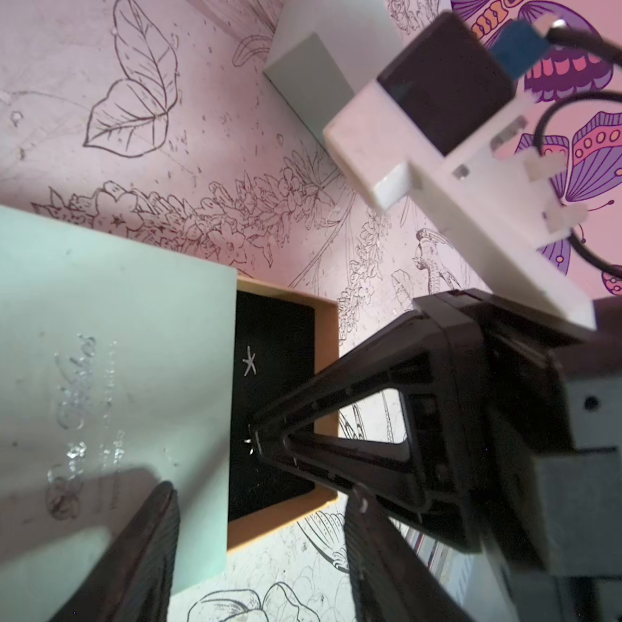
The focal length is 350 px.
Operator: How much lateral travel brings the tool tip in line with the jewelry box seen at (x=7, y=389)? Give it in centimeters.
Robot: 5.5 centimeters to the left
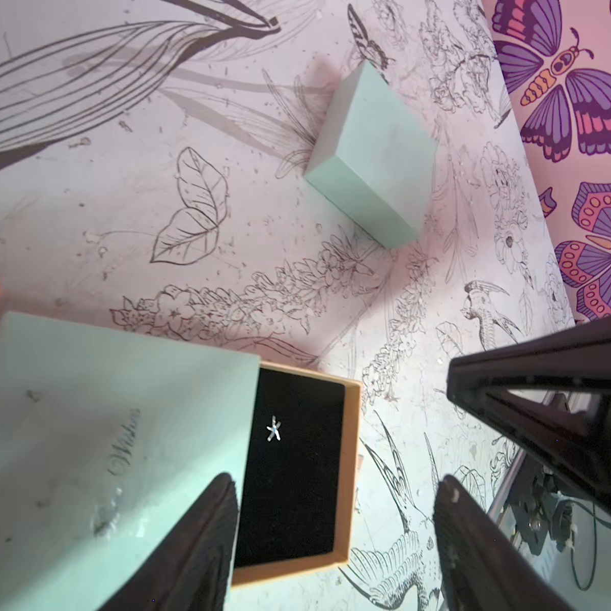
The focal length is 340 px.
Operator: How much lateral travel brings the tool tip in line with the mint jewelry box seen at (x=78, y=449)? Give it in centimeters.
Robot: 8.6 centimeters to the left
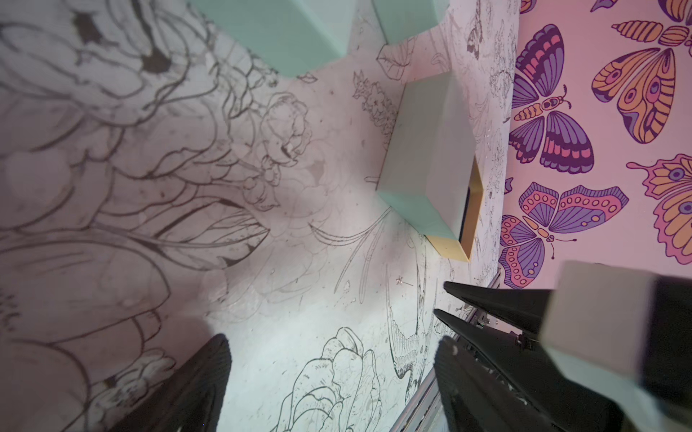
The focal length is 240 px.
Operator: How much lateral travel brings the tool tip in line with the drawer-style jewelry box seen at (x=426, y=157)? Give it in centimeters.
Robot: 6.3 centimeters to the right
